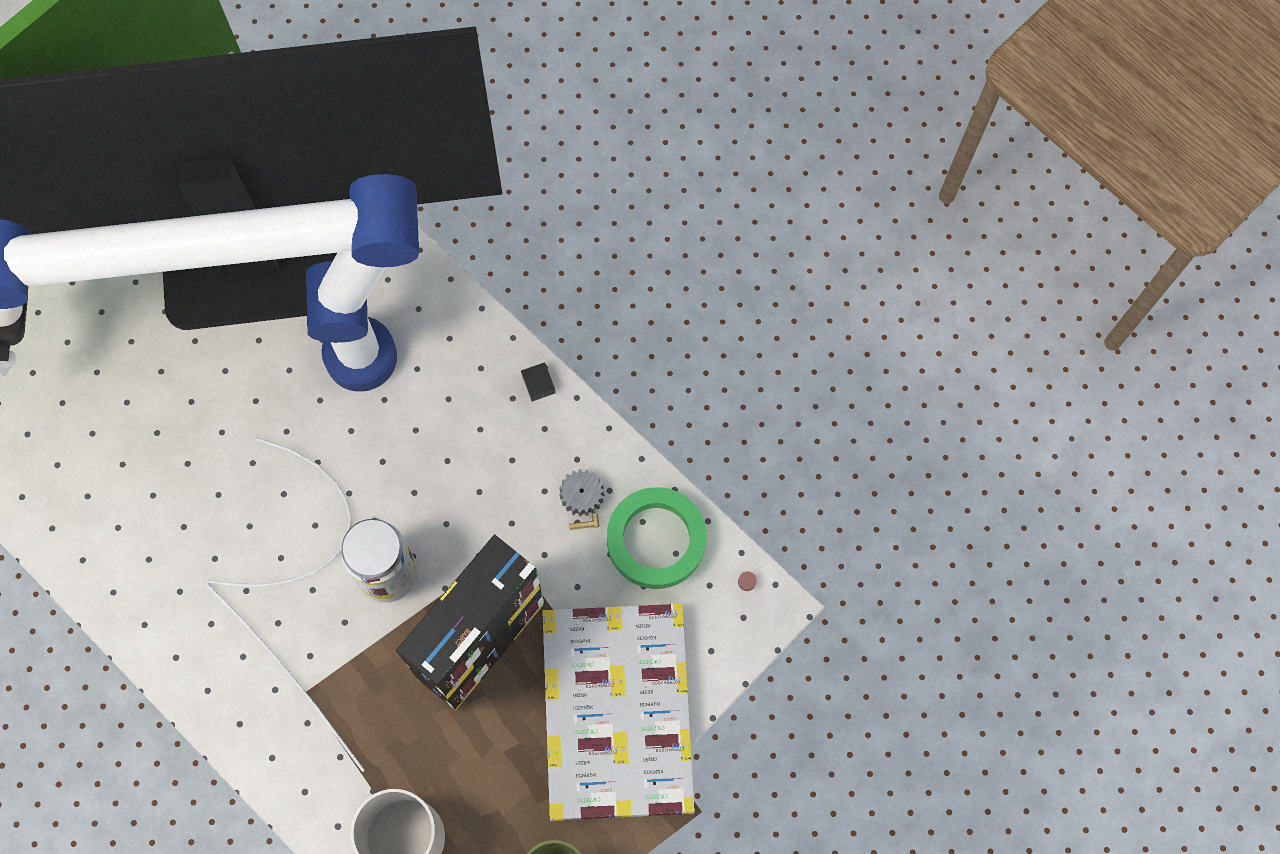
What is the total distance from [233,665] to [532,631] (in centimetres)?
33.6

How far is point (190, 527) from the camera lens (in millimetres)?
2029

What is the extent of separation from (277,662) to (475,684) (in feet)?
0.735

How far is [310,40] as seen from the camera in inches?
124.48

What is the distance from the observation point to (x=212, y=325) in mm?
2090

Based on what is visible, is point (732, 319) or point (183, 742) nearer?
point (183, 742)

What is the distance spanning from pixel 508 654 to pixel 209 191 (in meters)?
0.601

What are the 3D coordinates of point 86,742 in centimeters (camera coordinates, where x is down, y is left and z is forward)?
(49.9, 87.6, 280.9)

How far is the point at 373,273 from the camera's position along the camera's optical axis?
5.816 ft

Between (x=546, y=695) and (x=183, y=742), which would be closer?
(x=546, y=695)

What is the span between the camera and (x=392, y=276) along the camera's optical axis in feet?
6.947

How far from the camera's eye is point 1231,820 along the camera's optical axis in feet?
9.159

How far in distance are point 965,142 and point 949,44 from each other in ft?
1.257

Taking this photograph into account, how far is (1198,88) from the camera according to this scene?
2.642m

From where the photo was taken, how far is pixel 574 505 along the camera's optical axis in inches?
79.45

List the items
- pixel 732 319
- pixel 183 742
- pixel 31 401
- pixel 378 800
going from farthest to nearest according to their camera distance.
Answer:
pixel 732 319 > pixel 183 742 > pixel 31 401 > pixel 378 800

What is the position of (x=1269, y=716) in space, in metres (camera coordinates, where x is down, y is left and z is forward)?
(0.463, -1.007, 2.838)
